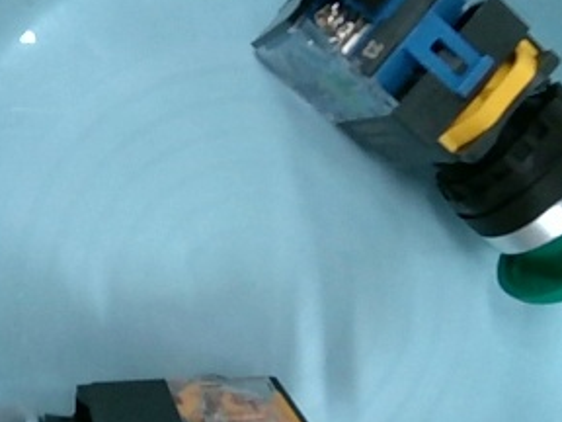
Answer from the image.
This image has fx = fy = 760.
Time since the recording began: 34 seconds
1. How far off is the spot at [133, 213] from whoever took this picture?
0.163 m
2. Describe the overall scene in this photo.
Two electrical-looking parts lie on a smooth, pale blue surface with faint curved rings. The one at the upper right has blue, black and yellow pieces, a silver ring and a green end. The other, cut off by the bottom edge, has a dark section and a clear section with orange inside.
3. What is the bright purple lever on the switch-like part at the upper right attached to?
The lever is yellow, not purple; it's on the dark body
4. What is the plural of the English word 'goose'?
Geese
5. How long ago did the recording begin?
34 seconds
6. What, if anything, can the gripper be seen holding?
Nothing that can be seen
